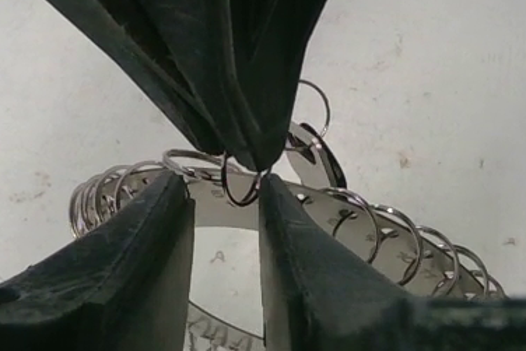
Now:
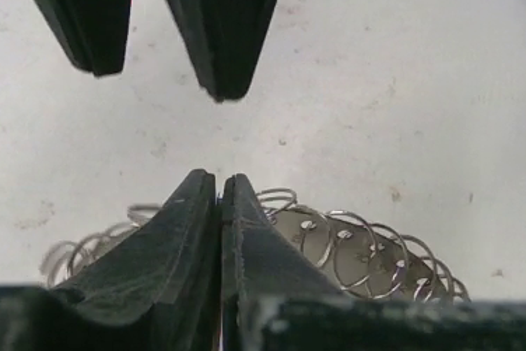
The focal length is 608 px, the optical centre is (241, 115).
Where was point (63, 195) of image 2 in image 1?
[59, 165]
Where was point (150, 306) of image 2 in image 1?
on the gripper
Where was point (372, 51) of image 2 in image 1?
[377, 7]
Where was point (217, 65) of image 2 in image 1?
moved
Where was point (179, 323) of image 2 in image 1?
on the gripper
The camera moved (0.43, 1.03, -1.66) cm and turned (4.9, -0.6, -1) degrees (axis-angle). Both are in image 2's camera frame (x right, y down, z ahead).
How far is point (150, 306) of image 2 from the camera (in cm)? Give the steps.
In image 1: it moves with the camera, so can't triangulate
Estimated depth ≈ 6.7 cm
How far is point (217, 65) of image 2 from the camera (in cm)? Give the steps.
In image 1: it moved, so can't triangulate
Estimated depth ≈ 13.1 cm
